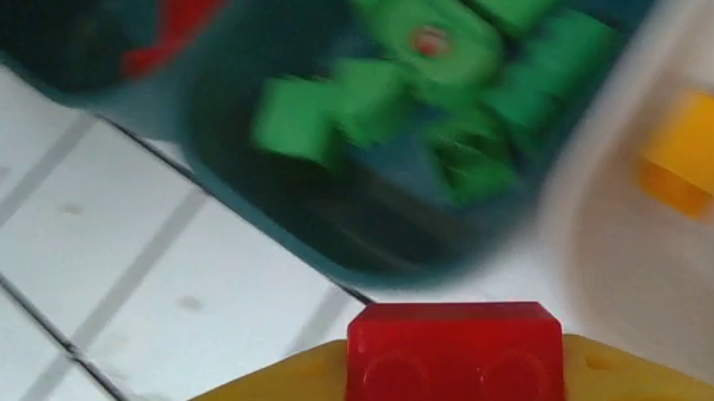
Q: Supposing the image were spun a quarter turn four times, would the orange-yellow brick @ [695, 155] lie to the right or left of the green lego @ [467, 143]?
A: right
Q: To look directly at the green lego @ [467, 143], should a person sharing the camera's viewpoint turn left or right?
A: right
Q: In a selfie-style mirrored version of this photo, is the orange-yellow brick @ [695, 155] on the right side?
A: no
